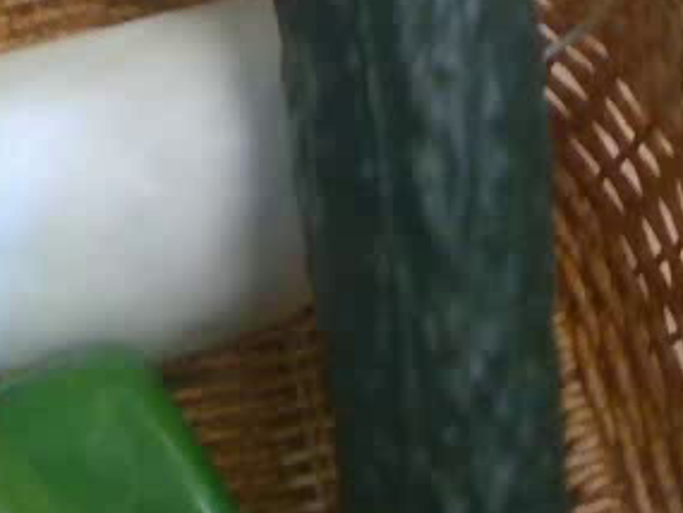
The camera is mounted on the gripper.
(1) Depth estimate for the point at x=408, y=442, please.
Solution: Approximately 19.9 cm
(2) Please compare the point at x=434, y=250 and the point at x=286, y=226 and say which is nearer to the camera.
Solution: The point at x=434, y=250
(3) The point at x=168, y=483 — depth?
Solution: Approximately 21.6 cm
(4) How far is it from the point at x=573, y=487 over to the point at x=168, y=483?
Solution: Approximately 8.8 cm
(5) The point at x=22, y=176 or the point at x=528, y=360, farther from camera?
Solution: The point at x=22, y=176
